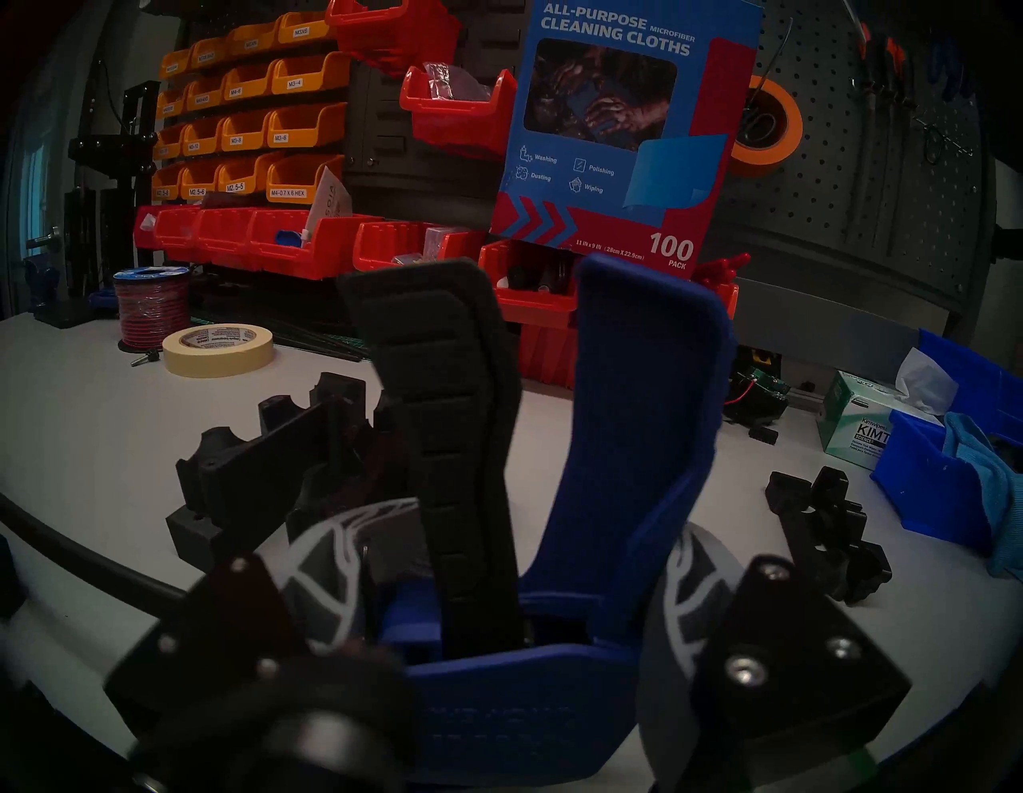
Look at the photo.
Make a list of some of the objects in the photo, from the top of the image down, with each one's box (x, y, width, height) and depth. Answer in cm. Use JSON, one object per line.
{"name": "red plastic bin", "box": [325, 0, 137, 77], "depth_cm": 35.3}
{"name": "orange plastic bin", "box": [272, 52, 78, 42], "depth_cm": 43.8}
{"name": "red plastic bin", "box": [399, 66, 118, 95], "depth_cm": 36.5}
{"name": "orange tape roll", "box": [729, 75, 74, 102], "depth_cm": 38.1}
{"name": "orange plastic bin", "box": [267, 103, 80, 45], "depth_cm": 50.8}
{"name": "orange plastic bin", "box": [266, 154, 77, 50], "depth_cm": 53.9}
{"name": "red plastic bin", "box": [153, 205, 56, 58], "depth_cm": 47.0}
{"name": "red plastic bin", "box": [195, 207, 60, 63], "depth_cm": 46.8}
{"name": "red plastic bin", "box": [248, 209, 133, 71], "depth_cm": 44.4}
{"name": "red plastic bin", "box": [353, 221, 134, 50], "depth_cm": 42.2}
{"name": "red plastic bin", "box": [479, 240, 98, 89], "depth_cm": 37.6}
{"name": "black plastic bracket", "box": [341, 259, 182, 399], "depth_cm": 7.7}
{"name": "red wire spool", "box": [113, 267, 78, 84], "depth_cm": 37.7}
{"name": "beige masking tape roll", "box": [163, 323, 111, 55], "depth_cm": 36.0}
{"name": "green white tissue box", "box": [818, 371, 123, 99], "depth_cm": 36.8}
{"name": "black plastic bracket", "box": [765, 466, 127, 139], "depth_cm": 23.5}

